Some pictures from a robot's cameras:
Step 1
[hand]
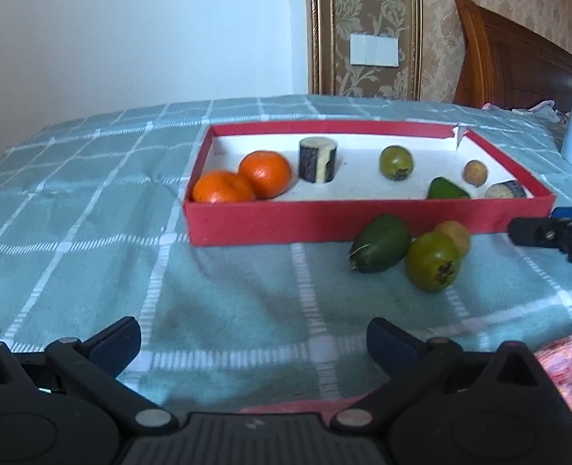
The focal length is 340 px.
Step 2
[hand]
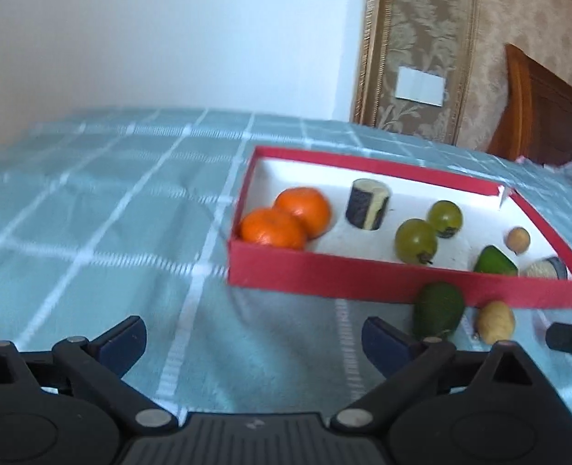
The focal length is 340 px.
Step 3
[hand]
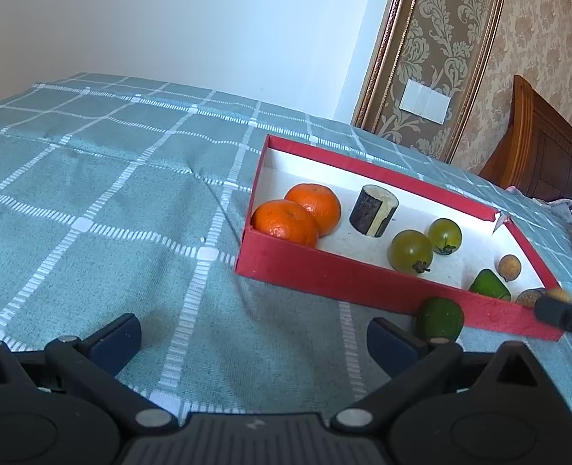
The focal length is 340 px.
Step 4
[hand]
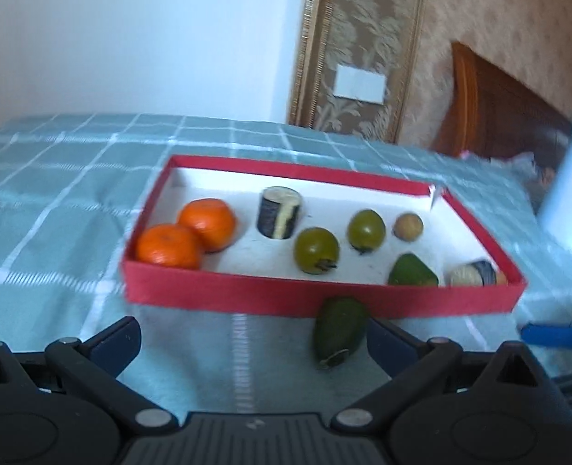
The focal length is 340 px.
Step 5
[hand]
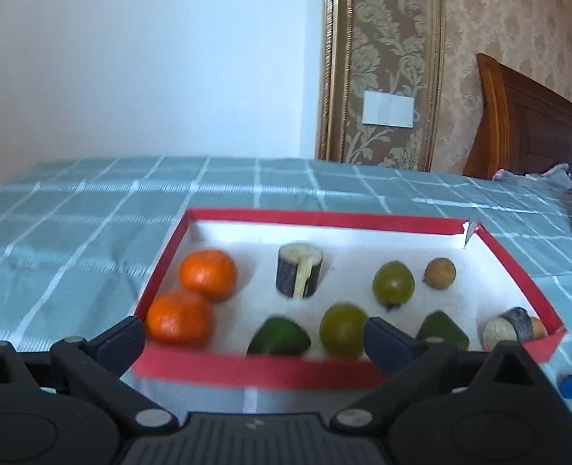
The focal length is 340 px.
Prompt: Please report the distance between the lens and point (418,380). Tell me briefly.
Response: Somewhere near 7.5 centimetres.

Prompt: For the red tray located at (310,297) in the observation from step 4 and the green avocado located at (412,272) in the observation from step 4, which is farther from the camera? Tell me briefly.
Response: The farther one is the green avocado.

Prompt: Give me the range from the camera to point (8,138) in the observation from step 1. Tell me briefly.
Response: Its depth is about 65.9 centimetres.

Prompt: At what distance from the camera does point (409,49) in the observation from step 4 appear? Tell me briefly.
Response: Around 88.8 centimetres.

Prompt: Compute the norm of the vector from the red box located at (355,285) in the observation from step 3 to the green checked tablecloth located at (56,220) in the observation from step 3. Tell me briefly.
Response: Looks like 19.6 centimetres.

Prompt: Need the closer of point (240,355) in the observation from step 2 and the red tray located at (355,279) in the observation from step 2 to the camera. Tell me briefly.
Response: point (240,355) in the observation from step 2

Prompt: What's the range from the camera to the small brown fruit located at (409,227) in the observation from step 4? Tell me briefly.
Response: Estimated at 31.4 centimetres.

